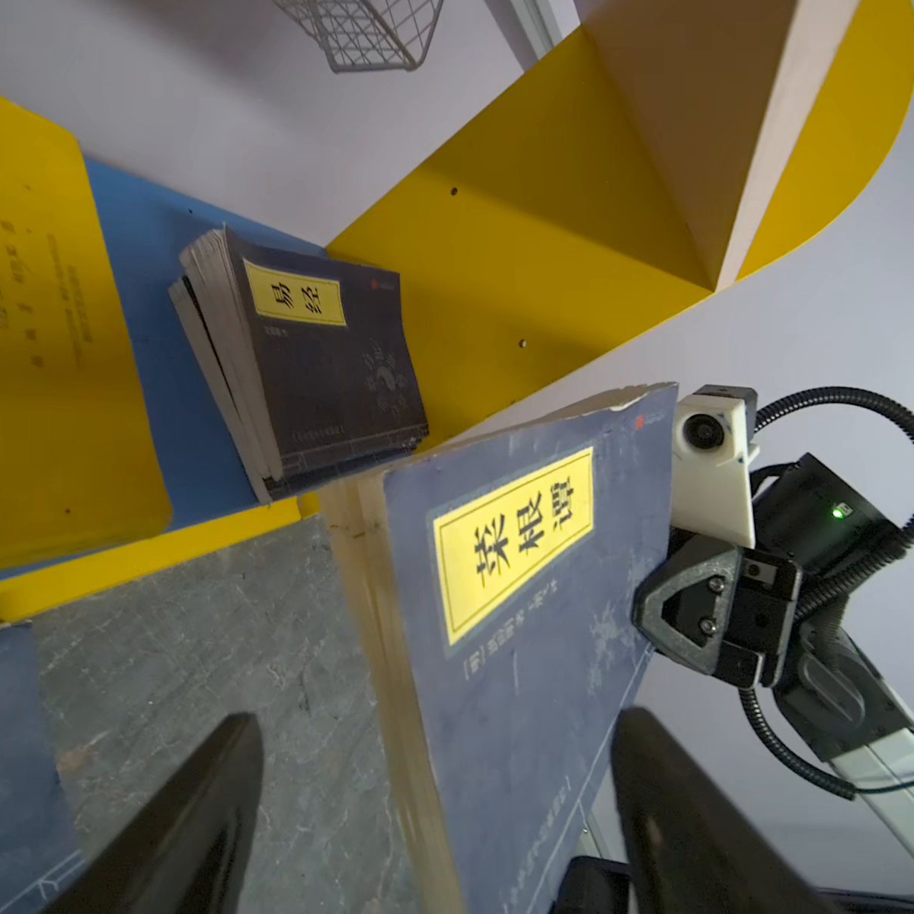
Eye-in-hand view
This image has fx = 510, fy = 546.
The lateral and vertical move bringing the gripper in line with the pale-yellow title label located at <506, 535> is 21 millimeters right and 11 millimeters up.
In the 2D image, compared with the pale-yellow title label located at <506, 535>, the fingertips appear lower.
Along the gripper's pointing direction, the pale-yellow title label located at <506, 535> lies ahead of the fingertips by 45 millimeters.
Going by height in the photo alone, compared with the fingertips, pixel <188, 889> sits lower.
